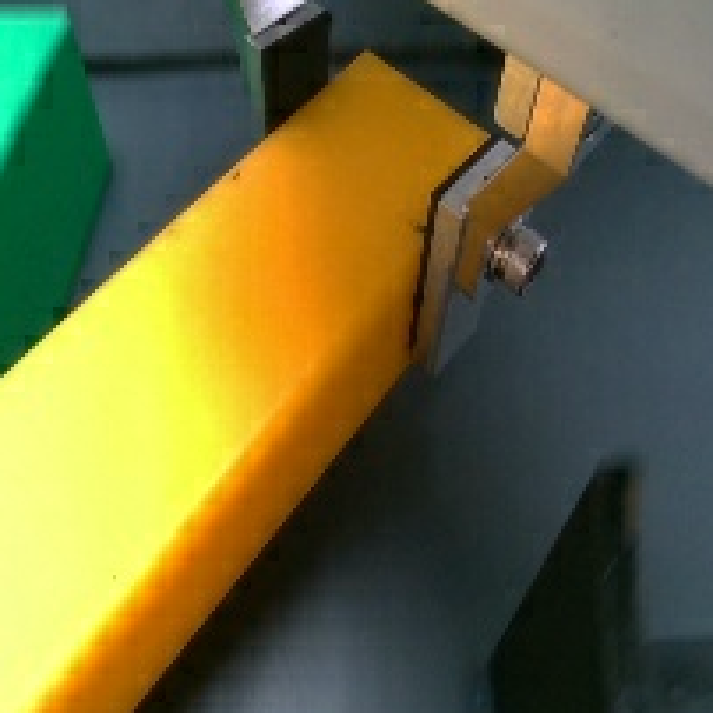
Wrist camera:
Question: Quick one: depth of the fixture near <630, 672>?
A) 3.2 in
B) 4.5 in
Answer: A

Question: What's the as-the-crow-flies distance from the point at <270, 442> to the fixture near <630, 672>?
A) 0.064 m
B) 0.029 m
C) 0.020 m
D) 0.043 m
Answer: A

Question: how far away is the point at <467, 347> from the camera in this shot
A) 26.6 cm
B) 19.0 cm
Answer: B

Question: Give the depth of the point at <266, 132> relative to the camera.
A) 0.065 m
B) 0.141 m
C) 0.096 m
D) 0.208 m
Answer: B

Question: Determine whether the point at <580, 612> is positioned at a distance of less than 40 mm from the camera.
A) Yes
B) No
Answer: B

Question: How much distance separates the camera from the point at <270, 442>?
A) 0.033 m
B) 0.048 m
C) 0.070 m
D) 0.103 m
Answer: D

